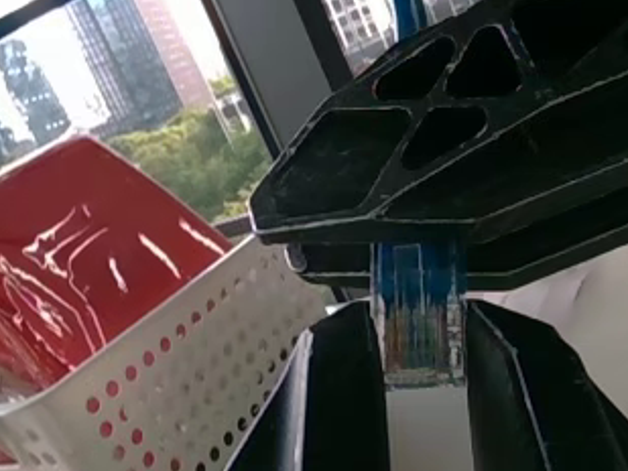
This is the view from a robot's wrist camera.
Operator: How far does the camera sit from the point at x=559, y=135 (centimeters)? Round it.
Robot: 8 cm.
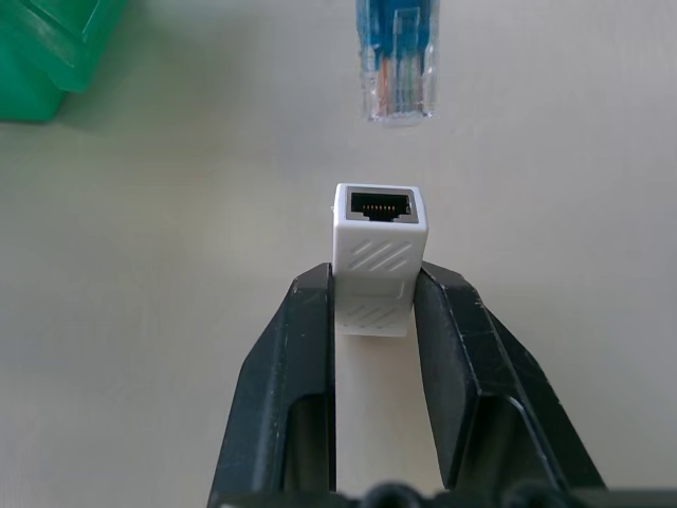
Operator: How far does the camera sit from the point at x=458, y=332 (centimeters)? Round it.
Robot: 7 cm.
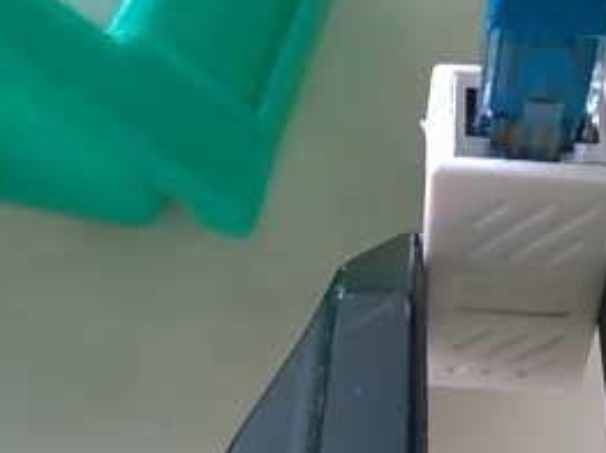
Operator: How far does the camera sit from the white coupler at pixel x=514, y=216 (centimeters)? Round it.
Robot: 9 cm.
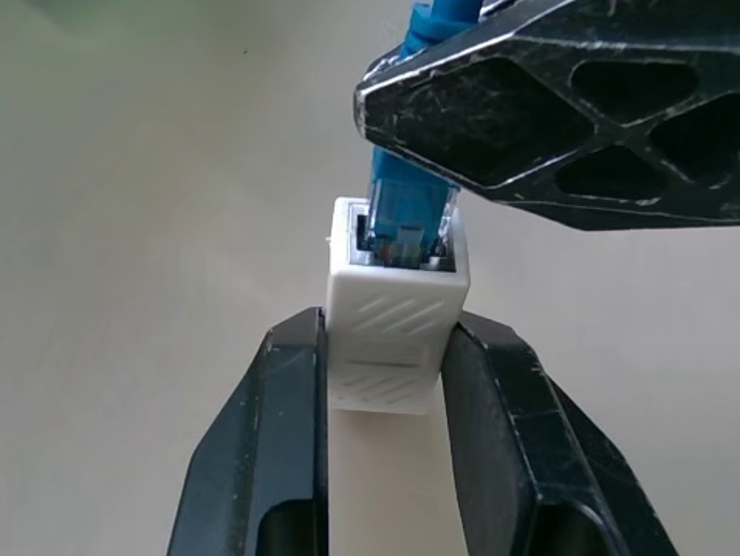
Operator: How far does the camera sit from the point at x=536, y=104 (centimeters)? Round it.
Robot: 6 cm.
